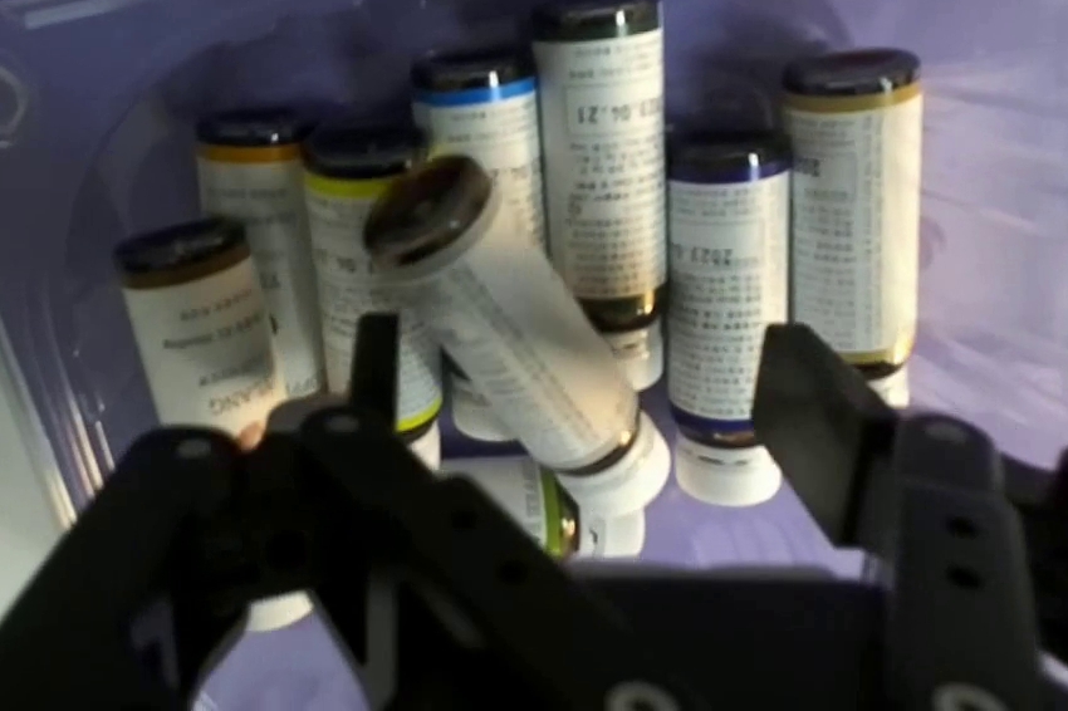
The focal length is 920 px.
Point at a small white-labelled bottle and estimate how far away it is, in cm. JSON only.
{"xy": [465, 273], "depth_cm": 15.1}
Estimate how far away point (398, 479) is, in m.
0.104
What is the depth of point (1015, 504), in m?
0.115
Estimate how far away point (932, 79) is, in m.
0.191
